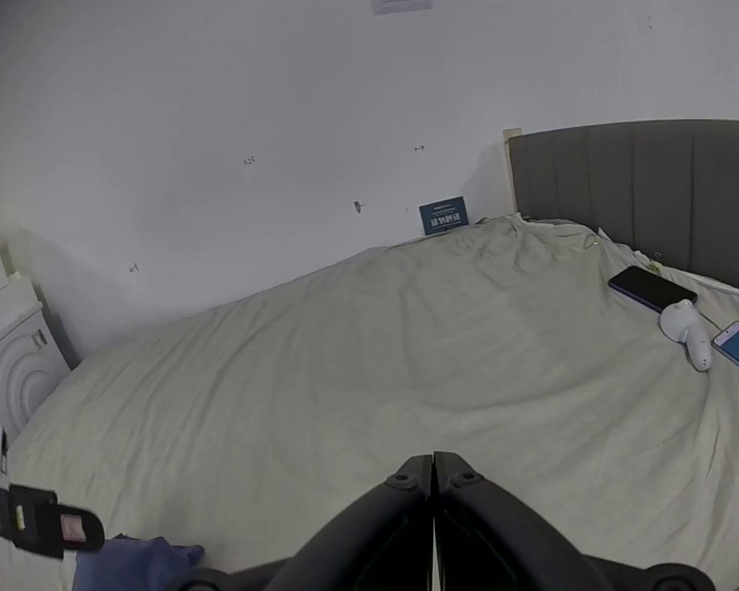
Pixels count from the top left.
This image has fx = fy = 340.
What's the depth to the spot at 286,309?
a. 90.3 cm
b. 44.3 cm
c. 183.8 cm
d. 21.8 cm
a
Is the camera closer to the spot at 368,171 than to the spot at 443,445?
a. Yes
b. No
b
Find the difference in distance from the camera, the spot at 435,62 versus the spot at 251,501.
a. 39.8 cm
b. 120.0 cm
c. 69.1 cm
c
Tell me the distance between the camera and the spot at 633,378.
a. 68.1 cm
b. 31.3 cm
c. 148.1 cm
b
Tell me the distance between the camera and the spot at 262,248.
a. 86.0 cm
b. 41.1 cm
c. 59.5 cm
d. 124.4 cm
d
